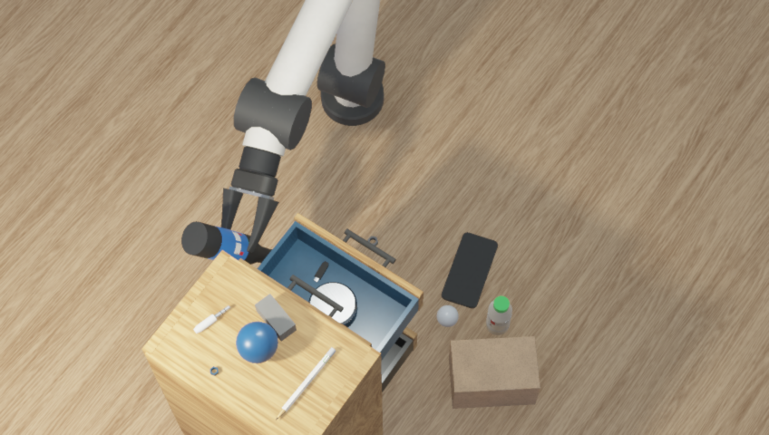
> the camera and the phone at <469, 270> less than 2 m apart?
no
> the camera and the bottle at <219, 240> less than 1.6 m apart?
no
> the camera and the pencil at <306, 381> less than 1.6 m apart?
no
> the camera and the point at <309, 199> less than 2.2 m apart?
no
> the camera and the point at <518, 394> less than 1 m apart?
no
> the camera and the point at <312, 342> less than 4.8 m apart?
yes
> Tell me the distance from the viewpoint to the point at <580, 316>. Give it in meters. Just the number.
2.67
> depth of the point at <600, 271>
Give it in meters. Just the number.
2.71
